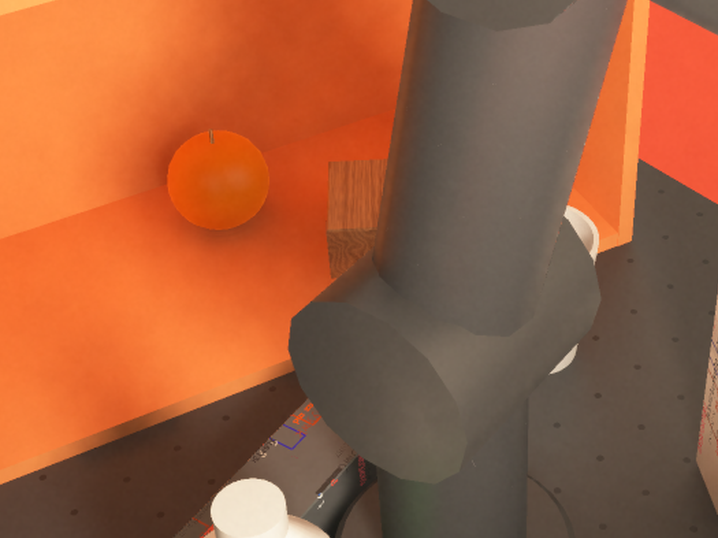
the block seen at 353,210 distance from viewpoint = 89 centimeters
the point at 607,233 camera distance = 92 centimeters
depth at the point at 637,475 = 78 centimeters
the point at 535,47 camera distance = 45 centimeters
depth of the point at 360,470 = 76 centimeters
the point at 607,233 to the block seen at 353,210 straight line = 16 centimeters
